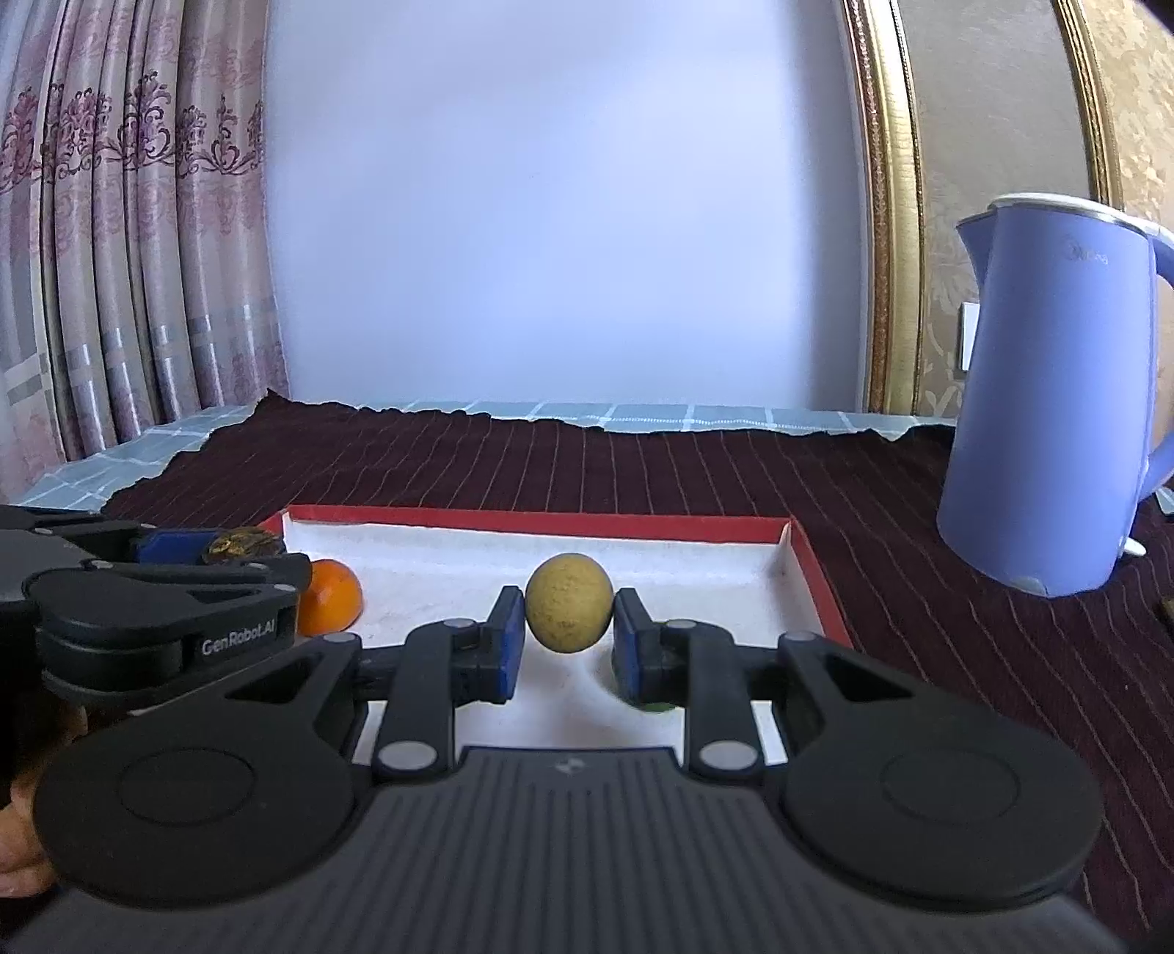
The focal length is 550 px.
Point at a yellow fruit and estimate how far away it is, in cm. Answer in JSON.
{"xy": [569, 602], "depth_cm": 13.0}
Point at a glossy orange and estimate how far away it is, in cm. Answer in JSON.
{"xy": [331, 596], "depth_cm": 25.0}
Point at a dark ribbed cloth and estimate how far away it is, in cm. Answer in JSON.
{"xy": [918, 624], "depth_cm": 22.9}
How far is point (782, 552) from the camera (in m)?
0.28
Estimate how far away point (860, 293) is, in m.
0.68
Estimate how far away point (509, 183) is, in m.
0.84
